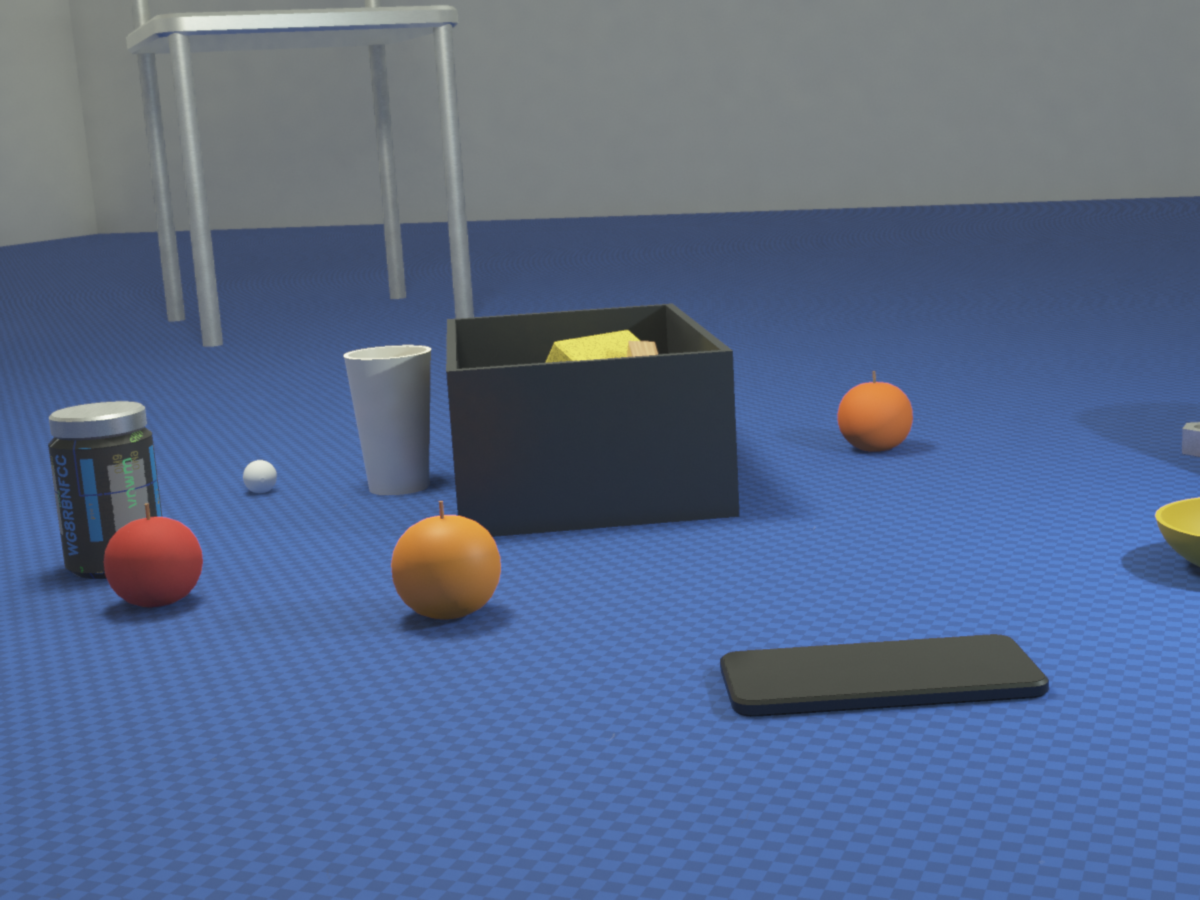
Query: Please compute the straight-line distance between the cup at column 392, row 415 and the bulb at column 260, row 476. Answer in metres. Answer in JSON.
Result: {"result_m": 0.13}
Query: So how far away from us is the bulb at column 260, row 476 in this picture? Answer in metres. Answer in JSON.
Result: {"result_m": 1.25}
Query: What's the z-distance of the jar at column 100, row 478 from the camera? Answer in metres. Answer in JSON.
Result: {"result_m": 1.02}
